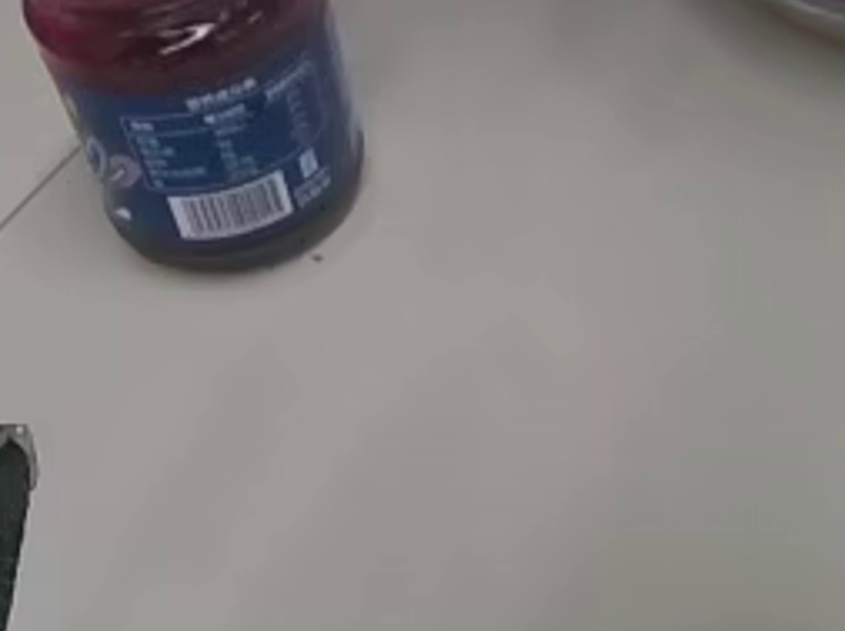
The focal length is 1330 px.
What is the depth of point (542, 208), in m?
0.276
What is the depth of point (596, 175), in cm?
27.9
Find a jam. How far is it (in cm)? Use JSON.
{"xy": [192, 51], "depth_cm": 23.2}
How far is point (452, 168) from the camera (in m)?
0.288
